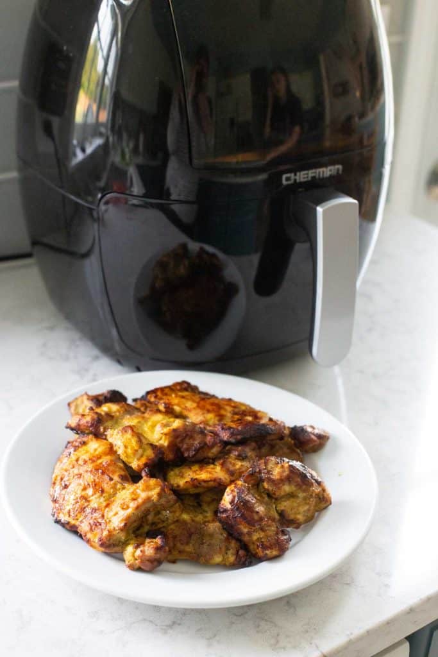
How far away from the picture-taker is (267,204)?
24.9 inches

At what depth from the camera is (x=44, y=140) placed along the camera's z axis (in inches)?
26.9

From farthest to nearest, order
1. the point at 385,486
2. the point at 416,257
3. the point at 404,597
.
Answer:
the point at 416,257 → the point at 385,486 → the point at 404,597

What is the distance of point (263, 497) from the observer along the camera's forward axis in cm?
51

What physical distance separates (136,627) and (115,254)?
0.31 meters

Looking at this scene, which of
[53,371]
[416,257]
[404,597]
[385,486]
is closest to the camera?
[404,597]

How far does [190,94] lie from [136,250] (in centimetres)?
14

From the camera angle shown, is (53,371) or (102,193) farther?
(53,371)

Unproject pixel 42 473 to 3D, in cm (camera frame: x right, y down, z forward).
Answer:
(-13, 11, 56)

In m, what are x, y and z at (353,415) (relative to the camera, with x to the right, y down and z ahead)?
(0.12, 0.08, 0.70)

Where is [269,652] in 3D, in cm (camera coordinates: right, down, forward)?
(3, 20, 47)

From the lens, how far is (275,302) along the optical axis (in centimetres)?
69

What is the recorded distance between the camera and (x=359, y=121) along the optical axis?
0.66 meters

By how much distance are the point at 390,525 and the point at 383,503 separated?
0.02 m

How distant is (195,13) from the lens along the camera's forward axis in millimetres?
570

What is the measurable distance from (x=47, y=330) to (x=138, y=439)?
336mm

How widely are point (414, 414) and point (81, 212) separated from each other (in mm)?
355

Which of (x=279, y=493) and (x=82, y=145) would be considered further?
(x=82, y=145)

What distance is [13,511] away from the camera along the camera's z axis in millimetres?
514

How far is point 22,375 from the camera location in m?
0.75

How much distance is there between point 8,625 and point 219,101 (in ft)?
1.30

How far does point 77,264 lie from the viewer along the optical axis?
704 mm

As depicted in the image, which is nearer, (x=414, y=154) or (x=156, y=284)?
(x=156, y=284)
